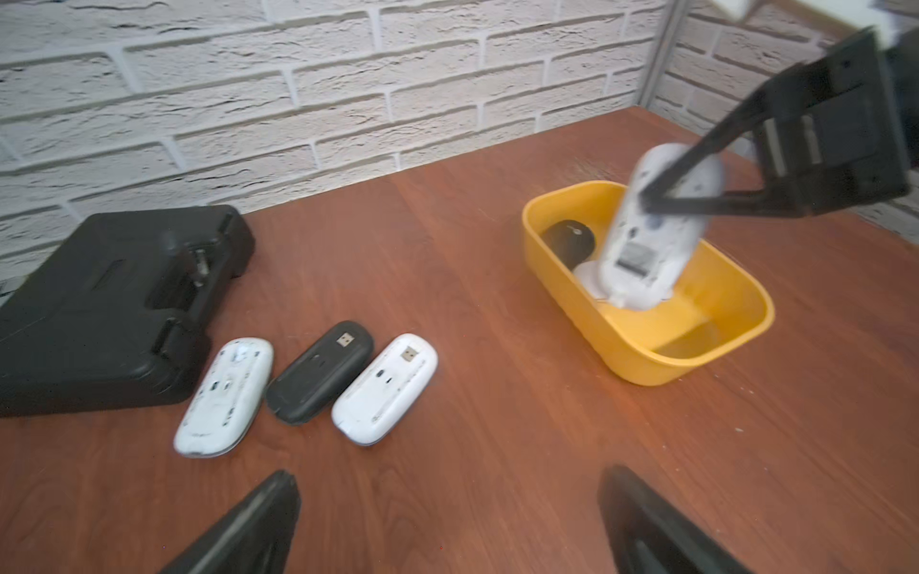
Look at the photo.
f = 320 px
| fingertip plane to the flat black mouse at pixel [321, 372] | 18.0 centimetres. |
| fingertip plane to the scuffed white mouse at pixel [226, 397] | 16.1 centimetres. |
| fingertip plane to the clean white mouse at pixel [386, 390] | 16.4 centimetres. |
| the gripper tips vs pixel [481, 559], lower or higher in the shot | Higher. |
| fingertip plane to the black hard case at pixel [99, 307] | 21.0 centimetres. |
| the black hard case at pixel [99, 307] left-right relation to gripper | Left. |
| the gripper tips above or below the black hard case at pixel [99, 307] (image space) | Below. |
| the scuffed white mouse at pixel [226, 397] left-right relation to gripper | Left. |
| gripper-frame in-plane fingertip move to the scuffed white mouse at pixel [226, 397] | 20.8 centimetres to the left, 12.5 centimetres down. |
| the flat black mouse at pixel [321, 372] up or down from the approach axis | Down. |
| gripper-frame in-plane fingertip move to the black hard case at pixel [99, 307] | 34.2 centimetres to the left, 6.4 centimetres down. |
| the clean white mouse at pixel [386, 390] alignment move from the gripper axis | 6.2 centimetres to the left, 12.0 centimetres down. |
